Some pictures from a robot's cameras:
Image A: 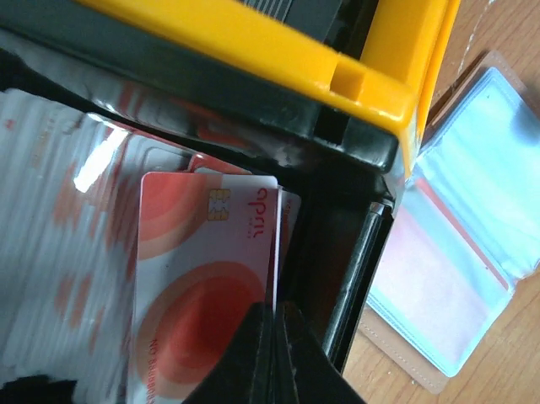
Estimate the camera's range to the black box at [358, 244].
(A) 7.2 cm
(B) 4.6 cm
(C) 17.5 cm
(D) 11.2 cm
(D) 11.2 cm
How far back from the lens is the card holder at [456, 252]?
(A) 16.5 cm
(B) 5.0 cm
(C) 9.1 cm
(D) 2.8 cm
(A) 16.5 cm
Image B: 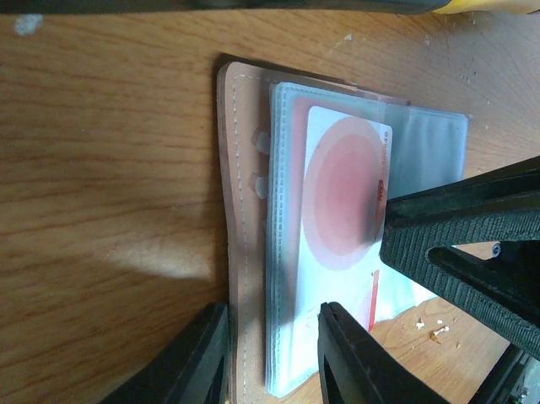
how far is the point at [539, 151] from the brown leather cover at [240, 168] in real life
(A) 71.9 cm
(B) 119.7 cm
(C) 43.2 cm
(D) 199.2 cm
(C) 43.2 cm
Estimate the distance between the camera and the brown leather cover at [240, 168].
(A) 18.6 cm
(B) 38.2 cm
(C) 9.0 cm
(C) 9.0 cm
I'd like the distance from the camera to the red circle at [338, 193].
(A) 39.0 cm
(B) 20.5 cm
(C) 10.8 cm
(C) 10.8 cm
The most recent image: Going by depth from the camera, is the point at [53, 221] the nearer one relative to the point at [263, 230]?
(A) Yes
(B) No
(A) Yes
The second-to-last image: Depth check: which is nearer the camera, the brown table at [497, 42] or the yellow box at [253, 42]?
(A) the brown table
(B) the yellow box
(B) the yellow box
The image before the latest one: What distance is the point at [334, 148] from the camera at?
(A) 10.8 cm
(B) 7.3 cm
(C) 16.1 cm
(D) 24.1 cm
(B) 7.3 cm
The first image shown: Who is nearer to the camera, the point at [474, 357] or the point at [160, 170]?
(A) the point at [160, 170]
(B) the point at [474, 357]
(A) the point at [160, 170]
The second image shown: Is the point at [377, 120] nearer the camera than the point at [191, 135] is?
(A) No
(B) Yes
(A) No
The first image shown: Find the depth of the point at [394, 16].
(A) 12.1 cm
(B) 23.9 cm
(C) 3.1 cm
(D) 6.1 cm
(A) 12.1 cm
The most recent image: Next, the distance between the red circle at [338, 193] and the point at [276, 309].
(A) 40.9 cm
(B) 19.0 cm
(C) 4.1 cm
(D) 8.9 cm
(C) 4.1 cm
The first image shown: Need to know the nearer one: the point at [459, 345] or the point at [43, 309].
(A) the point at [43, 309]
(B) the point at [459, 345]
(A) the point at [43, 309]
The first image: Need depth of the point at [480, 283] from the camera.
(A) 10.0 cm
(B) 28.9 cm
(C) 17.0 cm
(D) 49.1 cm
(C) 17.0 cm
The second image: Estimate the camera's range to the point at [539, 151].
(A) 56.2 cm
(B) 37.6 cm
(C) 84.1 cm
(B) 37.6 cm
